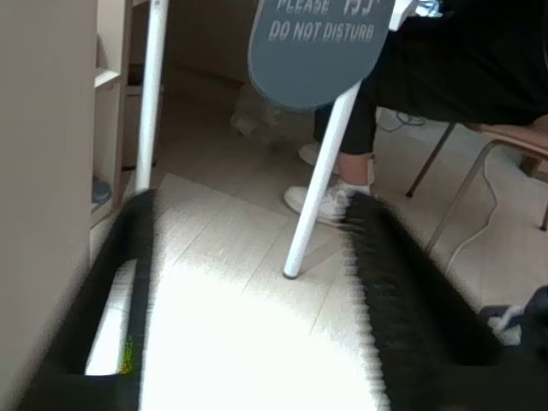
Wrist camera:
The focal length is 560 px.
Between the spot at x=331, y=396 and the spot at x=181, y=12, which is further from where the shot was taken?
Answer: The spot at x=181, y=12.
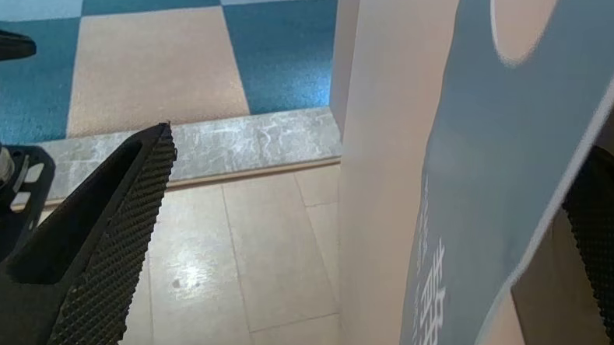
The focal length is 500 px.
Between the spot at x=174, y=273 and the spot at x=320, y=85, which is further from where the shot was taken?
Answer: The spot at x=320, y=85.
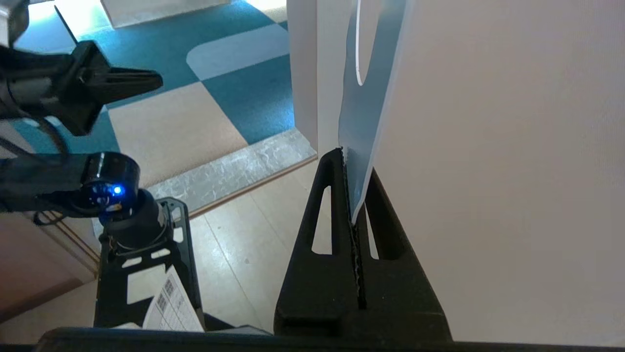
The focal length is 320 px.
Between the spot at x=87, y=288 and the spot at x=450, y=68, which is further from where the shot was taken?
Answer: The spot at x=87, y=288.
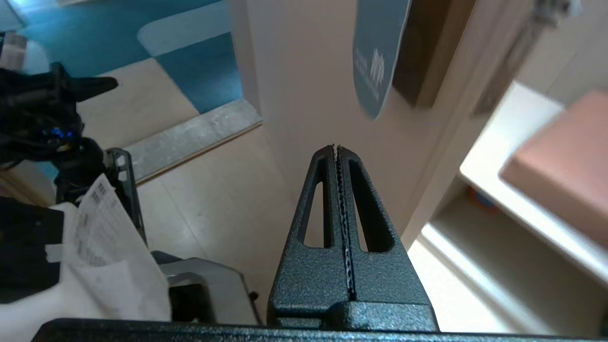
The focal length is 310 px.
Between the spot at x=420, y=126 and the spot at x=282, y=23, which is further from where the shot was taken?
Answer: The spot at x=282, y=23.
